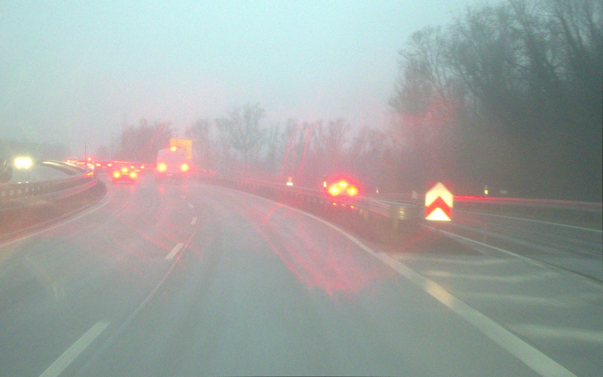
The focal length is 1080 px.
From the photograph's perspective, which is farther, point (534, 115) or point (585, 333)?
point (534, 115)

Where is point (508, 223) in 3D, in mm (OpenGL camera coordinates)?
(4046, -746, -20862)

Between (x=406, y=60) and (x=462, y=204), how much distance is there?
9.85 feet

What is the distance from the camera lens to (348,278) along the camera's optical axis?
21.1 m

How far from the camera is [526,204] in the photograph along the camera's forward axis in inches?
820

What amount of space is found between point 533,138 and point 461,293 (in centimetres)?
331

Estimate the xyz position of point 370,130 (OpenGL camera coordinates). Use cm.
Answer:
(139, 105, -2115)

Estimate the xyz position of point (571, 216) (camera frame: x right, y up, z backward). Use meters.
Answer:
(5.24, -0.61, -20.69)

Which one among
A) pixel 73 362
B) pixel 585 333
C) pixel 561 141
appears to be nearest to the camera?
pixel 73 362

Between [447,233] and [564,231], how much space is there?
2219mm

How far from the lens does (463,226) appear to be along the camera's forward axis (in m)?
21.0

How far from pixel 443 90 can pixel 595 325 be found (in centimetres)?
1137

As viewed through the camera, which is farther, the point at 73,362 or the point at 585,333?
the point at 585,333

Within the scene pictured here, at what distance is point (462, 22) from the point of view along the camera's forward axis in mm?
20810

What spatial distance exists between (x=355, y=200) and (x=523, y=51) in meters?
4.32

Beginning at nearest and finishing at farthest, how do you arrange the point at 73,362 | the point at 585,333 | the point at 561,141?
the point at 73,362 → the point at 585,333 → the point at 561,141

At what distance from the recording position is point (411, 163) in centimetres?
2116

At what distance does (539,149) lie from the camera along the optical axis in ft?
68.1

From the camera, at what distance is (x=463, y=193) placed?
21.0 m

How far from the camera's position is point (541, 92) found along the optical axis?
813 inches

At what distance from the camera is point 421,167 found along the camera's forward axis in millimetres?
21155

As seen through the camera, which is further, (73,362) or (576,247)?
(576,247)

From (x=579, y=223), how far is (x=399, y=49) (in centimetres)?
481
